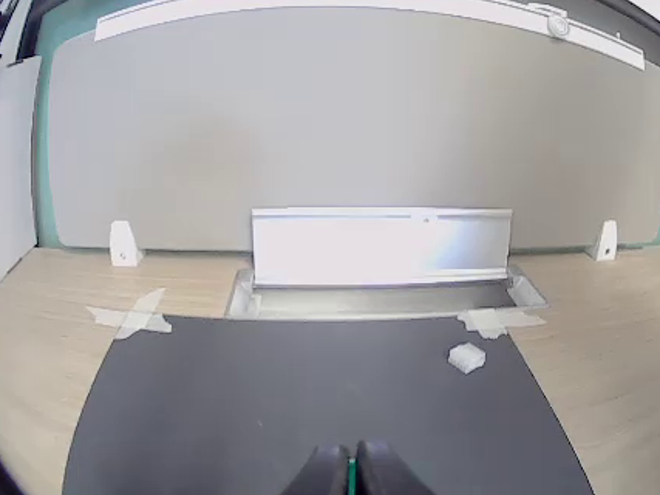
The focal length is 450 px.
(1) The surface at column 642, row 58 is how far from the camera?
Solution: About 41.3 cm from the camera.
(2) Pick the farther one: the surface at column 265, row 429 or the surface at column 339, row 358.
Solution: That would be the surface at column 339, row 358.
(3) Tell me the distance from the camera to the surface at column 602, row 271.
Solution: The depth is 50.6 cm.
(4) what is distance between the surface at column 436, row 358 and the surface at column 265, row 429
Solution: About 16.6 cm.
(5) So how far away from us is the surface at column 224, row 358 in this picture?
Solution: It's roughly 36.7 cm from the lens.
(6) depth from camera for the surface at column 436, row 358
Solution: Roughly 36.8 cm.
